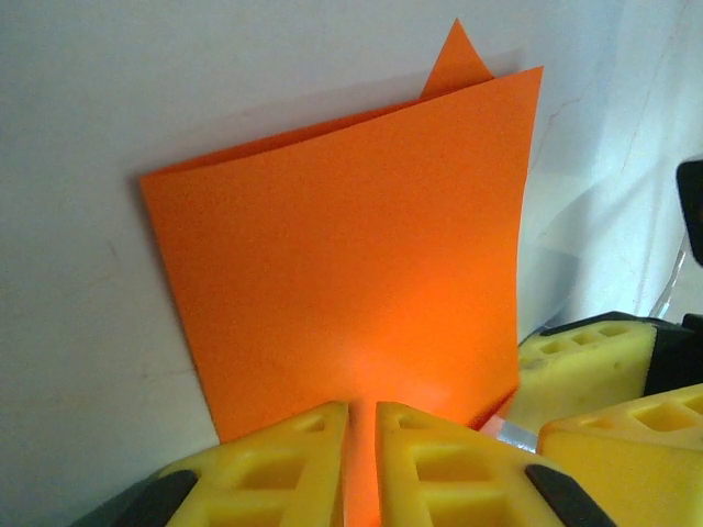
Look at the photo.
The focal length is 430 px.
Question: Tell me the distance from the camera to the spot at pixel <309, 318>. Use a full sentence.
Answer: The camera sees the spot at pixel <309, 318> at a depth of 7.7 centimetres.

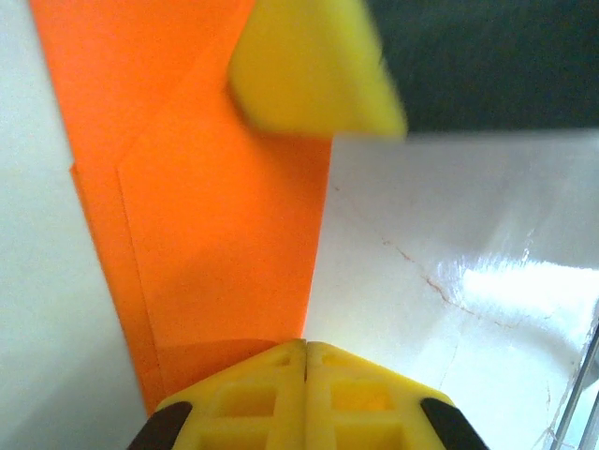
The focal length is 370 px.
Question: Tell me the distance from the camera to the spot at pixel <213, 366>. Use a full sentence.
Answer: The camera sees the spot at pixel <213, 366> at a depth of 8.3 centimetres.

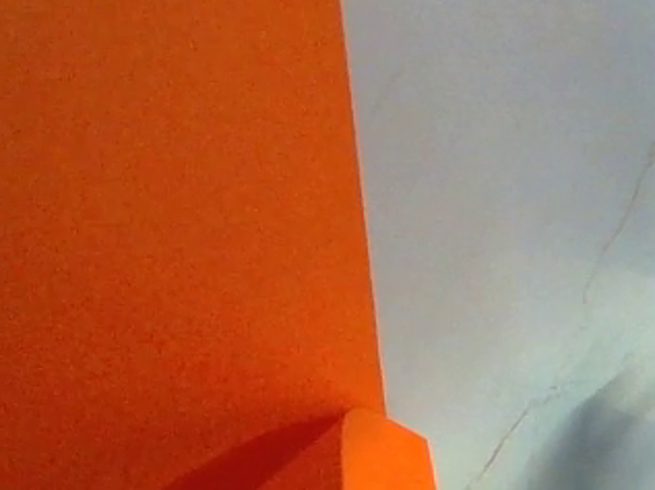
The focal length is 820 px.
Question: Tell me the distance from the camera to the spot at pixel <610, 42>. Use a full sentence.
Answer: The camera sees the spot at pixel <610, 42> at a depth of 12.0 centimetres.

